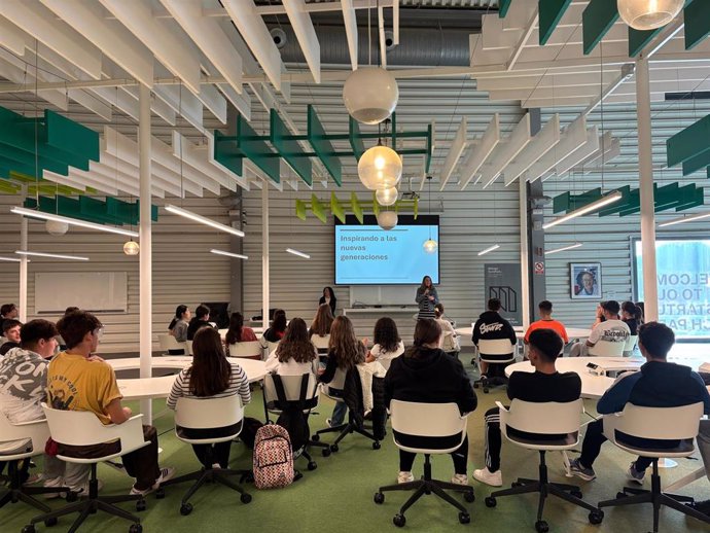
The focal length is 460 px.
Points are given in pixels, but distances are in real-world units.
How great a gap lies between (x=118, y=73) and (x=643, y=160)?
19.4 feet

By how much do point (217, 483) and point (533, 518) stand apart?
2.51 metres

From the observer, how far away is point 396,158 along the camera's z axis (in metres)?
4.35

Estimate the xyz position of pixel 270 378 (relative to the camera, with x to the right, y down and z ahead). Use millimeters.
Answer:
(-778, 1023, 4223)

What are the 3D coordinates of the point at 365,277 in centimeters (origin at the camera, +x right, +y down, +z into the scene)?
(28, 28, 1211)

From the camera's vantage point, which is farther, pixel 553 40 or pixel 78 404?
pixel 553 40

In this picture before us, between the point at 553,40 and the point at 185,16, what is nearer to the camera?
the point at 185,16

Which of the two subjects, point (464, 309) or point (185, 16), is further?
point (464, 309)

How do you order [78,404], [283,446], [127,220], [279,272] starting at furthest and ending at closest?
[279,272] → [127,220] → [283,446] → [78,404]

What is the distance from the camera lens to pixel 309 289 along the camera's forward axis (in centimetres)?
1222

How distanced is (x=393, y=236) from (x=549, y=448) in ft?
30.5

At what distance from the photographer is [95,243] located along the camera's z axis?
11930 mm

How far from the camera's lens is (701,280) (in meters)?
12.9

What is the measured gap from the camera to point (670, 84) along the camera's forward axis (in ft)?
19.3

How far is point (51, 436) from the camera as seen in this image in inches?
123

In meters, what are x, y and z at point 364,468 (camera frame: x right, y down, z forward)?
(0.09, 1.85, 4.21)

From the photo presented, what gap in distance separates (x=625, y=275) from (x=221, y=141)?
11232 millimetres

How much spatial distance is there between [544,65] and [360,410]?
4.27m

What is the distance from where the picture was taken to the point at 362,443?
4859mm

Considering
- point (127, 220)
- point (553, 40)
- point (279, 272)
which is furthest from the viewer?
point (279, 272)

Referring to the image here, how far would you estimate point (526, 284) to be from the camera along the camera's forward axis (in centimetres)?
935

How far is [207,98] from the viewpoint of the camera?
6035 millimetres

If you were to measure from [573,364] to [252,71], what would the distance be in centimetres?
493
